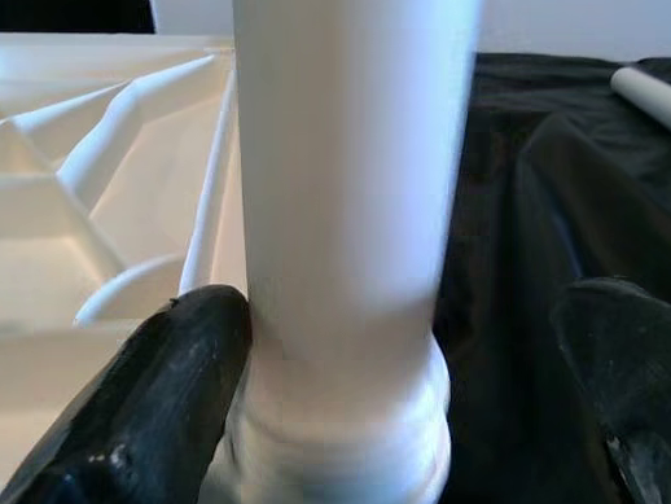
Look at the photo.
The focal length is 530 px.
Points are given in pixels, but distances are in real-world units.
The vector from the point at (240,367) to the point at (337,473) has a length of 0.03 m.
Taking depth into account, the point at (408,292) and the point at (48,454) are 0.06 m apart.
Comparing the point at (623,149) and the point at (340,303), the smaller distance from the camera belongs to the point at (340,303).
Seen from the camera, the point at (240,367) lies at a depth of 0.09 m.
The point at (255,241) is at a depth of 0.09 m.
